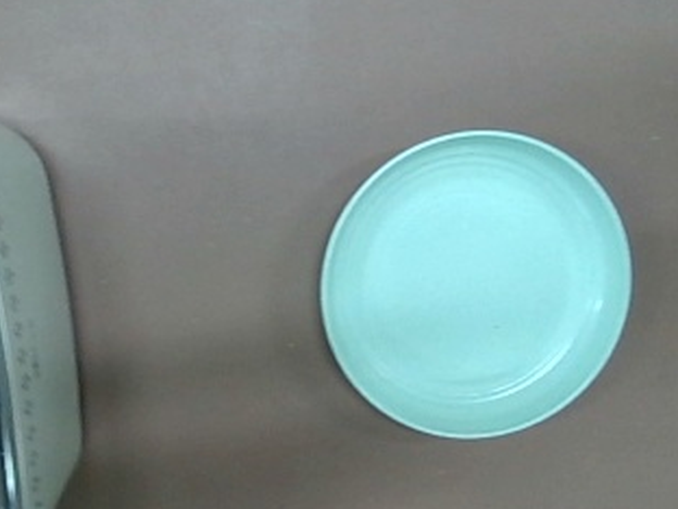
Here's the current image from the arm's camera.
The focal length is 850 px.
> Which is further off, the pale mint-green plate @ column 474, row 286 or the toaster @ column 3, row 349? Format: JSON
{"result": "pale mint-green plate"}
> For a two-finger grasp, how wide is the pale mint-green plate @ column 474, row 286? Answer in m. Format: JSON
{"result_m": 0.201}
